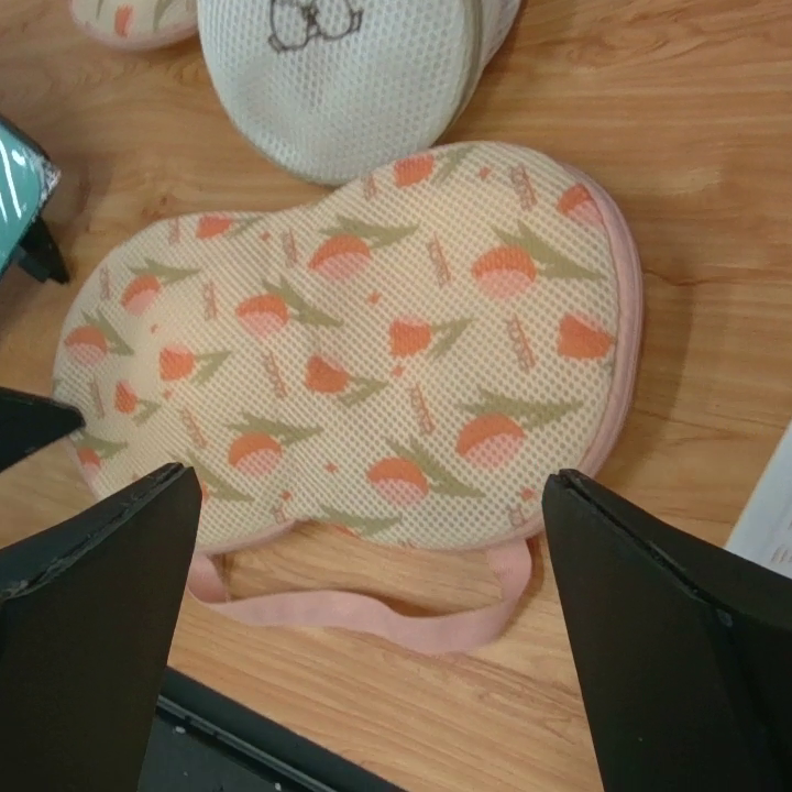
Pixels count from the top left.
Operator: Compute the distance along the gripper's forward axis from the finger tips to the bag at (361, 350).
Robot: 13.2 cm
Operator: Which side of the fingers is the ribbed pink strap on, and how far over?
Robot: 4.3 cm to the right
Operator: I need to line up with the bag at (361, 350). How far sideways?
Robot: 0.3 cm to the left
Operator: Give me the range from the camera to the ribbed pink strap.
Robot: 32.1 cm
